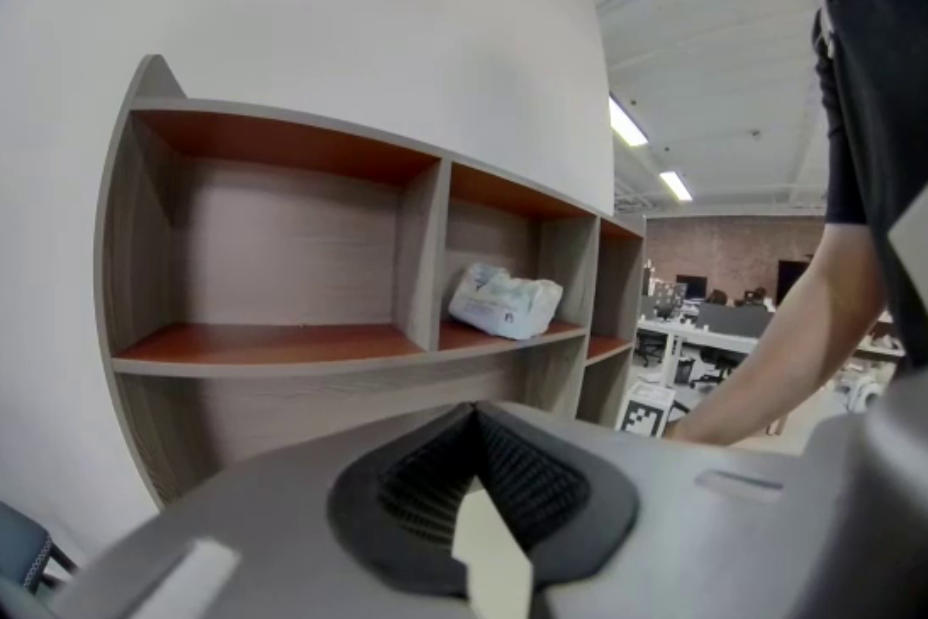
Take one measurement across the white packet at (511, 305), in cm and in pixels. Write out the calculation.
True size ≈ 15.3 cm
Edges: (455, 291), (554, 316)
Size in pixels = √((554 - 455)² + (316 - 291)²) = 102 px
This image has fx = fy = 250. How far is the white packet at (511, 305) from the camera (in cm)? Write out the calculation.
Distance = focal length × true size / size in pixels = 250 × 15.3 / 102 = 37.5 cm
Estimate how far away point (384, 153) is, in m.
0.234
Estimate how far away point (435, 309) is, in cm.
25.8
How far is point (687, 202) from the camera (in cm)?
381.5
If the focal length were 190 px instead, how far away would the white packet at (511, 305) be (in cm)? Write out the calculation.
Distance = focal length × true size / size in pixels = 190 × 15.3 / 102 = 28.5 cm
